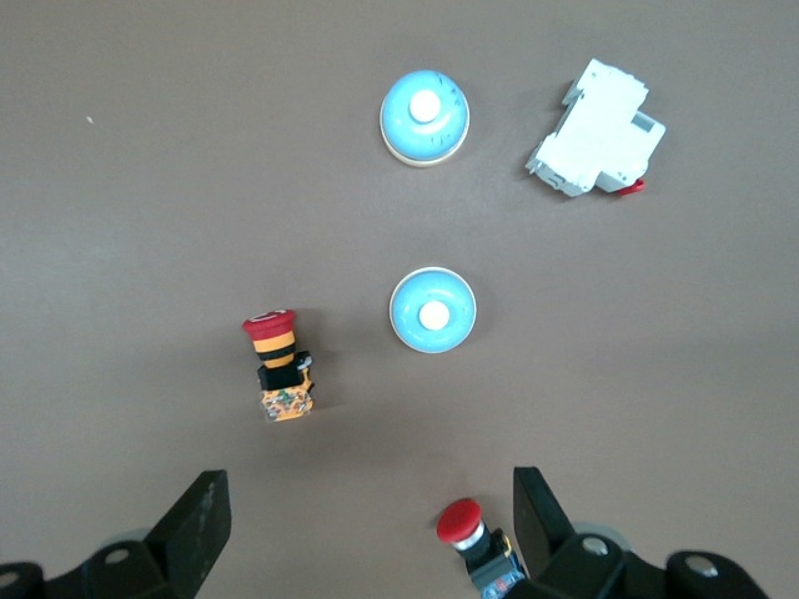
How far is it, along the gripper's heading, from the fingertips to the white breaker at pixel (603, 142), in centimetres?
17.1 centimetres
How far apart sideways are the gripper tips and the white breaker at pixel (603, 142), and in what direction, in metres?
right: 0.146 metres
